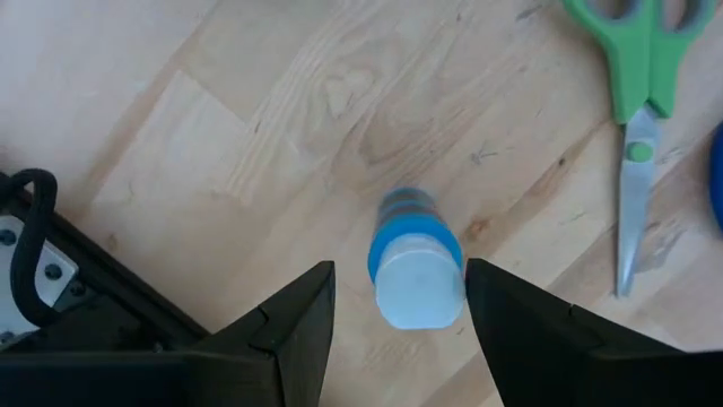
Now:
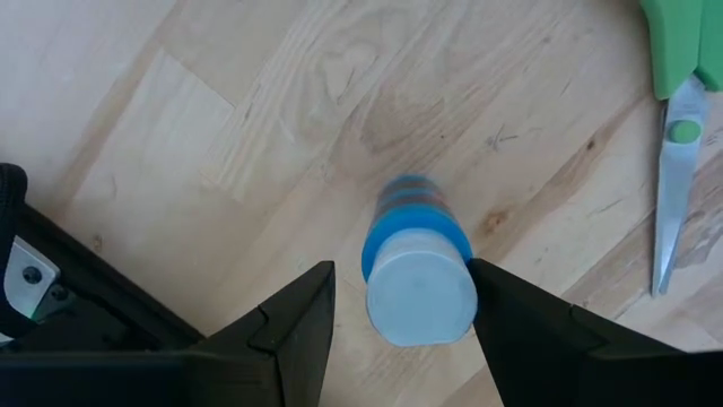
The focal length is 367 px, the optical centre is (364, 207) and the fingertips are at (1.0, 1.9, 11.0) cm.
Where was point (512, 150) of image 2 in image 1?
[493, 165]
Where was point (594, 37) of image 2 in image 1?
[563, 69]
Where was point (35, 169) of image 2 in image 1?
[60, 175]
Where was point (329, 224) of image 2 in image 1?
[329, 227]
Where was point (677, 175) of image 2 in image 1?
[635, 190]
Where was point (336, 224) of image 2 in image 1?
[336, 227]
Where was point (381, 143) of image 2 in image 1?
[377, 156]
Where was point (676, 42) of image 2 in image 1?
[630, 76]
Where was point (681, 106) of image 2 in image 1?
[637, 131]
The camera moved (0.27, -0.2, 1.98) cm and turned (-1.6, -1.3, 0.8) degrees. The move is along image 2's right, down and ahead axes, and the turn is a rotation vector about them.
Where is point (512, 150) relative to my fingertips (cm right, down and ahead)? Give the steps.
In image 1: (493, 165)
Lens distortion: small
Corrected for the turn = (493, 165) rotated by (1.6, 1.3, -0.8) degrees = (502, 152)
Shift in x = 502 − 512 = -10 px
Pixels from centre = 502 − 364 = 138 px
Depth = (focal length × move right − pixels from centre × move ahead) / shift = (367 × 0.27 − 138 × 1.98) / (-10) = (99.09 − 273.24) / (-10) = -174.15 / (-10) = 17.4 cm
Right of the camera = (x − centre x) × depth / focal length = (512 − 364) × 17.4 / 367 = 7.0 cm
Down from the camera = (y − centre y) × depth / focal length = (150 − 207) × 17.4 / 367 = -2.7 cm
From the fingertips = (right, down, depth) − fingertips = (7.0, -2.7, 17.4) − (1.0, 1.9, 11.0) = (6.0, -4.6, 6.4) cm
If I closed now, would that point be between the fingertips? no
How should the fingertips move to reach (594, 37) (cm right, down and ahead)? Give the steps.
In image 1: (563, 69)
Lens distortion: small
Corrected for the turn = (563, 69) rotated by (1.6, 1.3, -0.8) degrees = (574, 52)
Shift in x = 574 − 594 = -20 px
Pixels from centre = 574 − 364 = 210 px
Depth = (focal length × move right − pixels from centre × move ahead) / shift = (367 × 0.27 − 210 × 1.98) / (-20) = (99.09 − 415.8) / (-20) = -316.71 / (-20) = 15.8 cm
Right of the camera ≈ 10.1 cm
Down from the camera ≈ -7.4 cm
From the fingertips = (right, down, depth) − fingertips = (10.1, -7.4, 15.8) − (1.0, 1.9, 11.0) = (9.1, -9.3, 4.8) cm
If I closed now, would that point be between the fingertips? no
